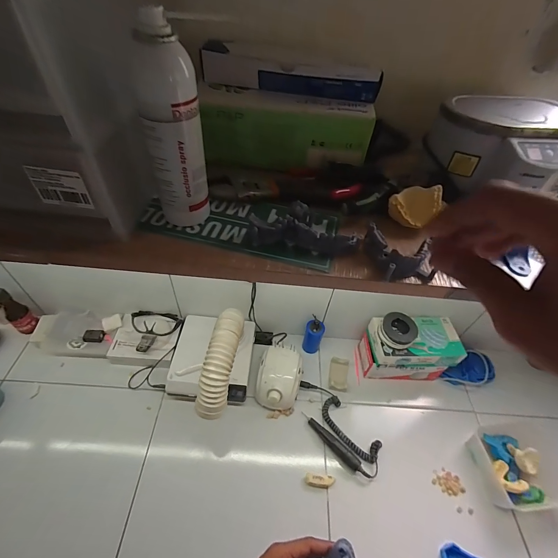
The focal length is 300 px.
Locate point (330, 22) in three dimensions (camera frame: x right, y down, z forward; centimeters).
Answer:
(6.6, -32.5, 38.1)

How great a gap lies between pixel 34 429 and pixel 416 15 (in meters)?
1.07

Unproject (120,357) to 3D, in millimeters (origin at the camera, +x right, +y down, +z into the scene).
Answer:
(-407, 202, 773)

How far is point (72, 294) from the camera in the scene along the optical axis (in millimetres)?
784

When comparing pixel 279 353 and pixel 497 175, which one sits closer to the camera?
pixel 497 175

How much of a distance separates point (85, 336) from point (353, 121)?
0.77 m

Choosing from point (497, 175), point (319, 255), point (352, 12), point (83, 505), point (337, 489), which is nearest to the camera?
point (319, 255)

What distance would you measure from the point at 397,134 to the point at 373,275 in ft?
0.92

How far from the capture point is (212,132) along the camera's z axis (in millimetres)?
360

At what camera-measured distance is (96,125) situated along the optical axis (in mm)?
234

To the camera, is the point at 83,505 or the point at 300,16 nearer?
the point at 300,16

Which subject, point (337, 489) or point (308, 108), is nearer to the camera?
point (308, 108)

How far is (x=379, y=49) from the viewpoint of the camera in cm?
40.9

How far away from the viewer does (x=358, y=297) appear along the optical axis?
906 millimetres

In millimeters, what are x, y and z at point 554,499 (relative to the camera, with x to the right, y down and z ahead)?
(598, 479, 655)

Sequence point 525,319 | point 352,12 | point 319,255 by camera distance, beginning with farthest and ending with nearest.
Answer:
point 352,12, point 319,255, point 525,319

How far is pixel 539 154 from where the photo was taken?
325 mm

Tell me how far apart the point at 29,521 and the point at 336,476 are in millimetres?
676

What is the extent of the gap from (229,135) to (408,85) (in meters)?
0.28

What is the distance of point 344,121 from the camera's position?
356 mm

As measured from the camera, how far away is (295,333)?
0.87 metres

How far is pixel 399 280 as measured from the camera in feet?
0.96

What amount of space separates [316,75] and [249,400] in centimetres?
69.3
